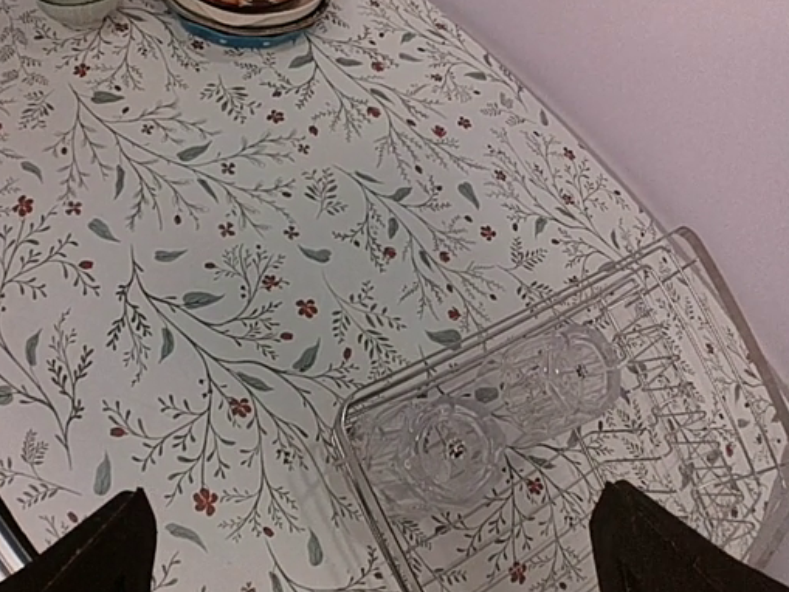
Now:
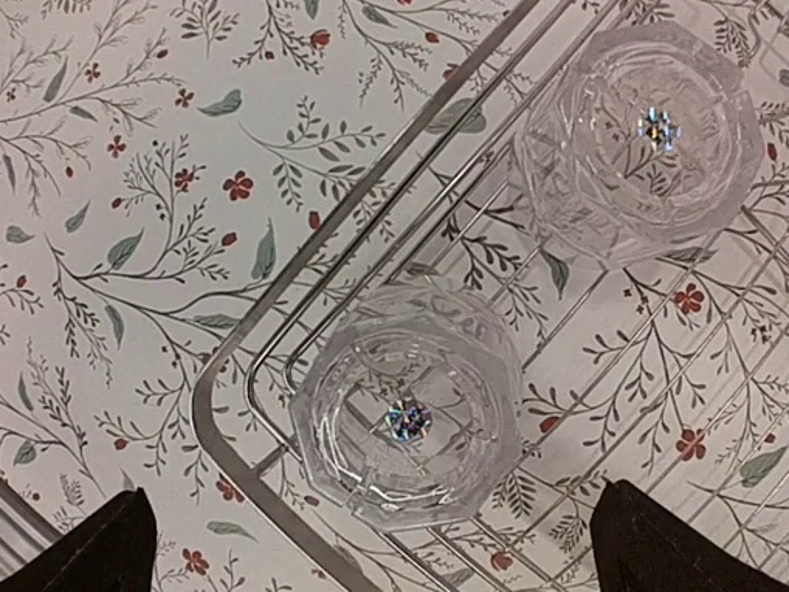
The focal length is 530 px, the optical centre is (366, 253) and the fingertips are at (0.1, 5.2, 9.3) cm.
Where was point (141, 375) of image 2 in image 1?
[170, 390]
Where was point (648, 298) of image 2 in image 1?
[514, 477]
